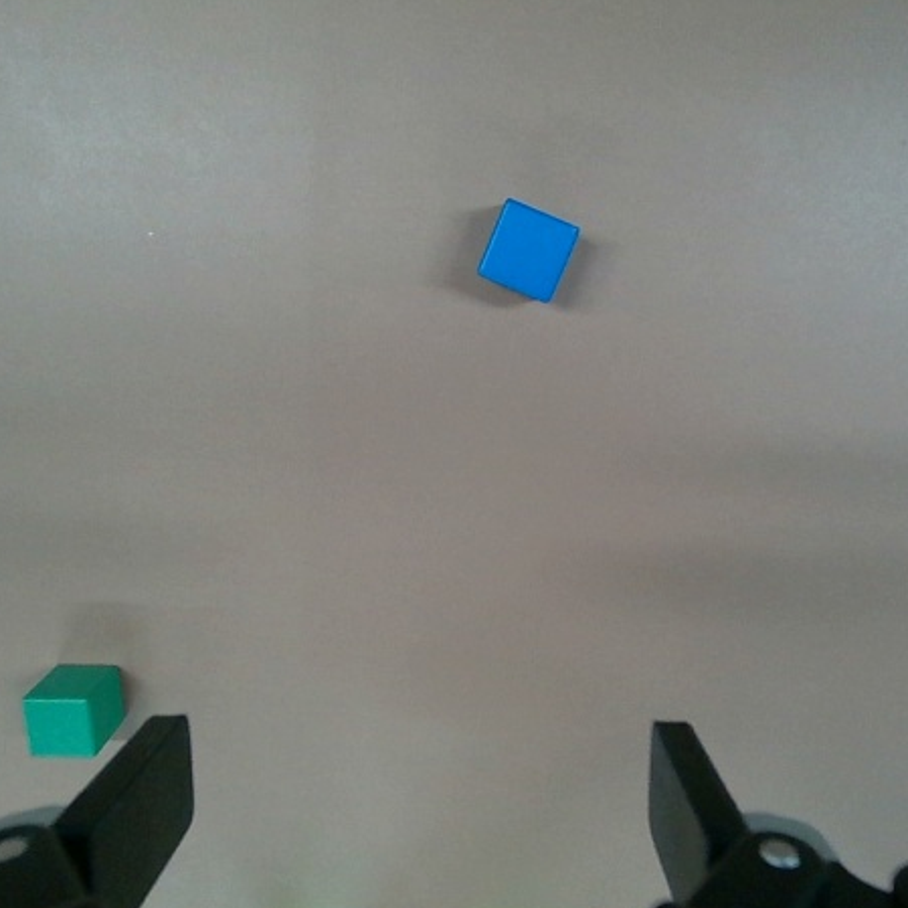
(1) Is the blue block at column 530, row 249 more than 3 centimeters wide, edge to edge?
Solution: yes
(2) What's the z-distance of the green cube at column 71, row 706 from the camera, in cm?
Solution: 56.4 centimeters
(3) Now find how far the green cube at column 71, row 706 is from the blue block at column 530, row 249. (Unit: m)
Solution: 0.458 meters
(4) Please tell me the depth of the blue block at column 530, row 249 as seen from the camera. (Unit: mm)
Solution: 485 millimeters
